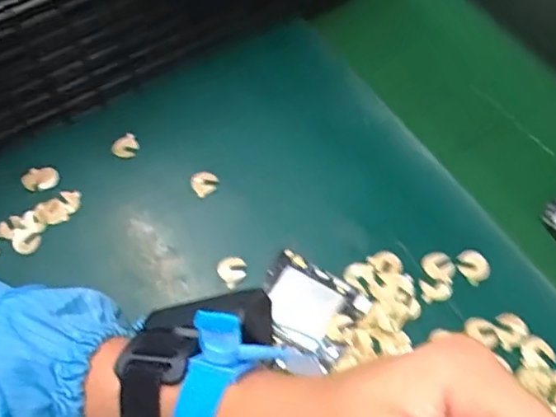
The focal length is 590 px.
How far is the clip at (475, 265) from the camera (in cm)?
37.0
